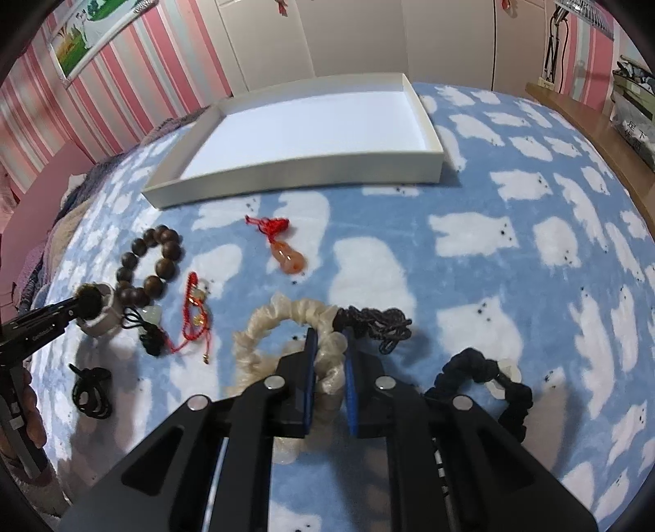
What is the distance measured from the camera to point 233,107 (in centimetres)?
36.0

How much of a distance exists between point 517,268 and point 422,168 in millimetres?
111

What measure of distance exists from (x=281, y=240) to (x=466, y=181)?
0.17 metres

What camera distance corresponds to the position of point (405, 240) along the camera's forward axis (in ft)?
0.58

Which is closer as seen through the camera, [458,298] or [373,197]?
[458,298]

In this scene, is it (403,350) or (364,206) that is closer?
(403,350)

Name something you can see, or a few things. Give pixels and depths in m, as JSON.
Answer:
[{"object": "cream scrunchie", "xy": [287, 327], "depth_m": 0.158}]

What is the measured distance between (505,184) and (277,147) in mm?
255

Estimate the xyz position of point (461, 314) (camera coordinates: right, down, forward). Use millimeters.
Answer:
(84, 29, 141)

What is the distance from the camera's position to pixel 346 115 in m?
0.29

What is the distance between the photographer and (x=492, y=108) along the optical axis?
0.26 metres

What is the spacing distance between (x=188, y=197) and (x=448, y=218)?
263 mm

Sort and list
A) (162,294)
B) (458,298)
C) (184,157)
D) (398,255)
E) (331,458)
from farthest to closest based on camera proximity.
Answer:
(184,157), (162,294), (398,255), (458,298), (331,458)

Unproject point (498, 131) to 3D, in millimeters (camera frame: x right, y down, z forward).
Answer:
(216, -176, 231)

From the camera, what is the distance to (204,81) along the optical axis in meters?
1.26

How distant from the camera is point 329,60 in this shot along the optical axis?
0.78 meters

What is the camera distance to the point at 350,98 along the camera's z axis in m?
0.32

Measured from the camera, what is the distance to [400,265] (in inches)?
6.58
